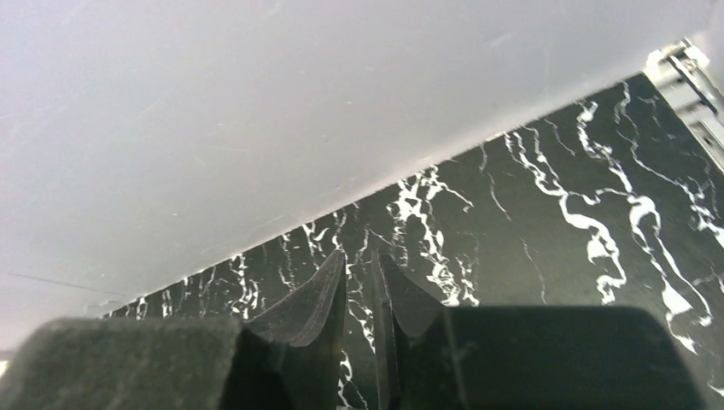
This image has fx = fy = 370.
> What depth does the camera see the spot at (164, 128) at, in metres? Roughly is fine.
About 0.31 metres from the camera.
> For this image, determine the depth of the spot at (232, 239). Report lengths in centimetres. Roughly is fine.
The depth is 49 centimetres.
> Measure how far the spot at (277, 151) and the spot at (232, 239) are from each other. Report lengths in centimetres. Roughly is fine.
Around 18 centimetres, point to point.
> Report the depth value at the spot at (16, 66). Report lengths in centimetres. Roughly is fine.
Roughly 24 centimetres from the viewpoint.
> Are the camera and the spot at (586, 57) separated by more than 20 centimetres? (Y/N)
Y.
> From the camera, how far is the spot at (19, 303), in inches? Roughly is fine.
22 inches, roughly.
